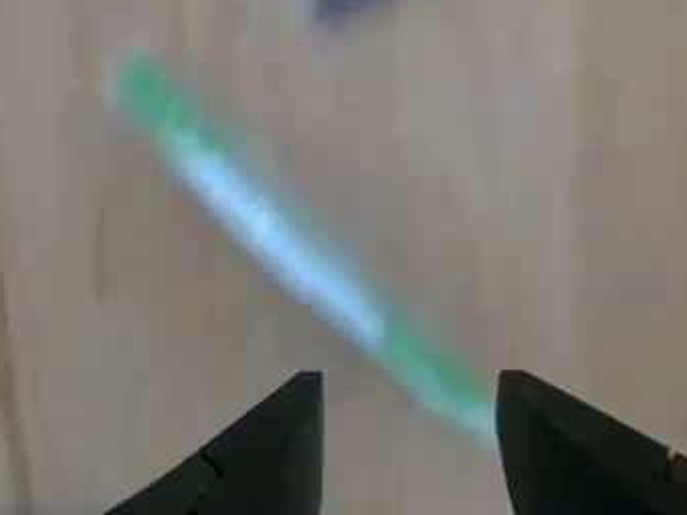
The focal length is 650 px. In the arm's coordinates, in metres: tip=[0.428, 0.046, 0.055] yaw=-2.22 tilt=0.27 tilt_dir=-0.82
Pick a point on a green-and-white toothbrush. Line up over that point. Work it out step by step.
Green-and-white toothbrush: at (302, 263)
Going straight down, the gripper lands at: (384, 349)
Offset right in the image ≈ -0.019 m
Offset up in the image ≈ 0.020 m
Image right, in the arm's axes = (cos(yaw), sin(yaw)) = (cos(-2.22), sin(-2.22)) = (-0.605, -0.797)
Image up, in the arm's axes = (-sin(yaw), cos(yaw)) = (0.797, -0.605)
Move = offset right · image right + offset up · image up = -0.019 · (-0.605, -0.797) + 0.020 · (0.797, -0.605) = (0.027, 0.003) m
Target = tip + move = (0.428, 0.046) + (0.027, 0.003) = (0.455, 0.049) m
Length of the move = √(0.027² + 0.003²) = 0.027 m
Lined up before the move (within 0.02 m)? 0.027 ≥ 0.02, so no
